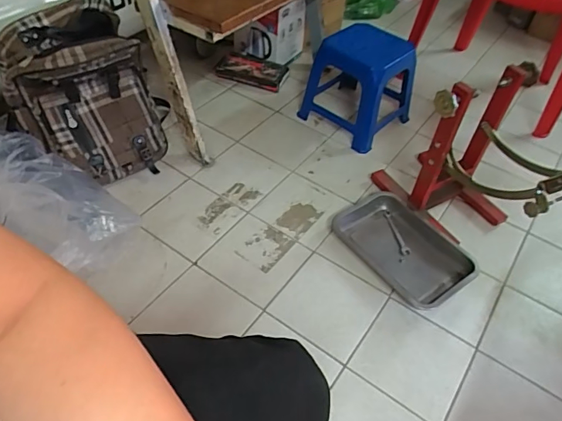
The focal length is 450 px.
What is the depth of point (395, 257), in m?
1.03
